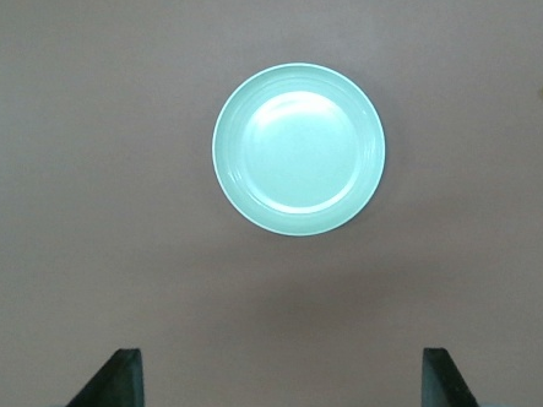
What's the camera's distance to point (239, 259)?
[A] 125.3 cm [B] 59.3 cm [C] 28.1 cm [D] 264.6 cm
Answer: B
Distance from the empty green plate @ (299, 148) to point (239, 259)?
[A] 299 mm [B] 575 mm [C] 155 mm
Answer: C
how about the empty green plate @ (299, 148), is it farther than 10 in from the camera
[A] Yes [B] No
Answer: A
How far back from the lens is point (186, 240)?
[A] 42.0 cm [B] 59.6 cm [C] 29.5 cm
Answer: B
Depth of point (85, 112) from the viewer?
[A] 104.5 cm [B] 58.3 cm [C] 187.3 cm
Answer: B
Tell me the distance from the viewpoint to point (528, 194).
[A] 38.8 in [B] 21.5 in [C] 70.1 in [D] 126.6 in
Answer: B
